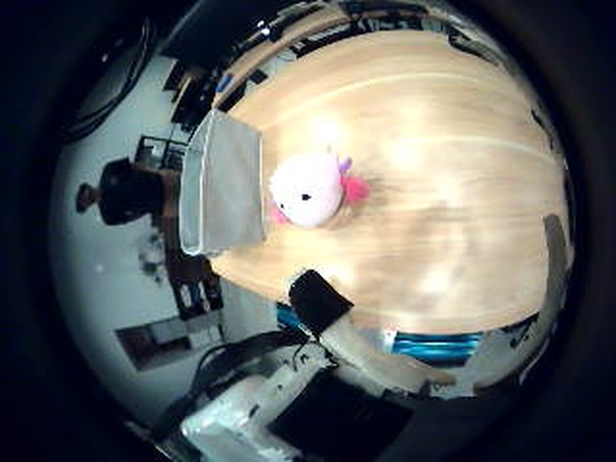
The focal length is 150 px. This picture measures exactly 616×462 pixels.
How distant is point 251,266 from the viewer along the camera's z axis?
40.9 centimetres

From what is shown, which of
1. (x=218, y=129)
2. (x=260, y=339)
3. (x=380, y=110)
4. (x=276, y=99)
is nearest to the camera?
(x=260, y=339)

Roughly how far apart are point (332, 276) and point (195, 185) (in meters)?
0.49

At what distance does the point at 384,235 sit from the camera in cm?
21.2

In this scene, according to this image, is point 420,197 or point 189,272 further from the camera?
point 189,272

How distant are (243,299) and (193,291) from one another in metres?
0.92

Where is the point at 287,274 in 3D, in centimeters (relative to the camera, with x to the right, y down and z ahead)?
(-4.0, 11.1, 32.8)

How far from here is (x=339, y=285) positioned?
256 millimetres

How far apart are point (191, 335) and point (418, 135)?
12.593 ft

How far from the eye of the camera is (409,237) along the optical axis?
0.19m

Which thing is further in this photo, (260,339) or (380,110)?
(380,110)

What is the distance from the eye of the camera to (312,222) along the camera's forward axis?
22.3cm

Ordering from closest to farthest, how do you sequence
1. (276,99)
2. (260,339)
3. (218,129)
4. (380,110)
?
1. (260,339)
2. (380,110)
3. (218,129)
4. (276,99)

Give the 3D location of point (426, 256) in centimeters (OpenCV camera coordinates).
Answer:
(18.4, 4.5, 17.5)

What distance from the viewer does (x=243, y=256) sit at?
0.43 m

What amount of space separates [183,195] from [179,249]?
2004mm

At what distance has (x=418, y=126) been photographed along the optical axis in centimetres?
16.3

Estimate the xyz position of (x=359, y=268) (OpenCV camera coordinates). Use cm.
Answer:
(9.4, 7.2, 23.6)

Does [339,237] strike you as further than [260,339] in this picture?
Yes

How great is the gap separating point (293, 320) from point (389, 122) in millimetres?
542

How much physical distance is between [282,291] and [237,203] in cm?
23.9

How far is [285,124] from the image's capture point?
318 mm

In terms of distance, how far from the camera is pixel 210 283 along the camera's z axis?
7.238ft
